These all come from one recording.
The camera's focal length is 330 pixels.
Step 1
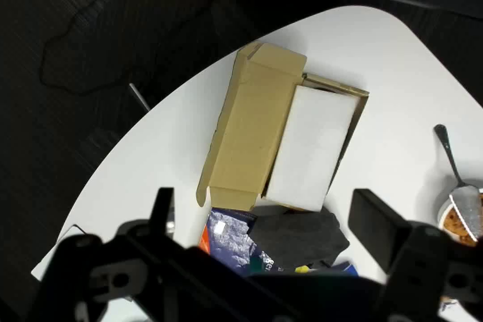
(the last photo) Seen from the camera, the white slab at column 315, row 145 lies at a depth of 24 in.
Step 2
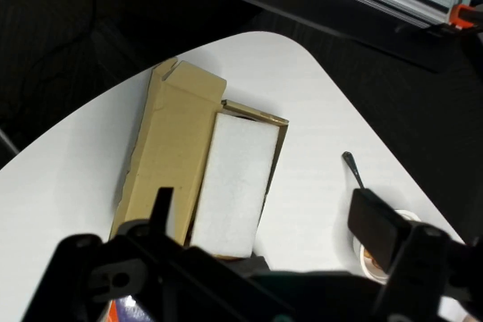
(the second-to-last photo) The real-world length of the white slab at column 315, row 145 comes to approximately 9 in.
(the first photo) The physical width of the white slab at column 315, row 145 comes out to 4 in.
